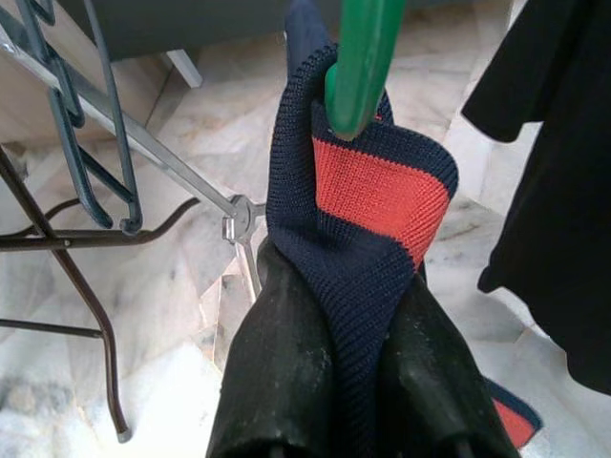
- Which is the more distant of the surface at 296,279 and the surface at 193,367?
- the surface at 193,367
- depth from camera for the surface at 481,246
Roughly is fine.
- 31 in
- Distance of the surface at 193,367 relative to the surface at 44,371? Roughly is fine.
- 17 in
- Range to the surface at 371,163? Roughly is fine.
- 3 in
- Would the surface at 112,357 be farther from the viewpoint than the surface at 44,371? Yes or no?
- no
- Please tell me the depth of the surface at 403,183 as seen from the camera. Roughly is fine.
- 3 in
